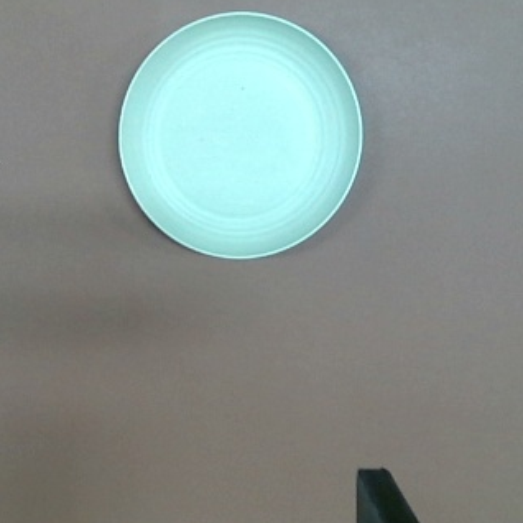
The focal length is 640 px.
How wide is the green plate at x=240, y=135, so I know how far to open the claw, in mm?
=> About 228 millimeters.
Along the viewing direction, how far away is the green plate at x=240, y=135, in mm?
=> About 603 millimeters.
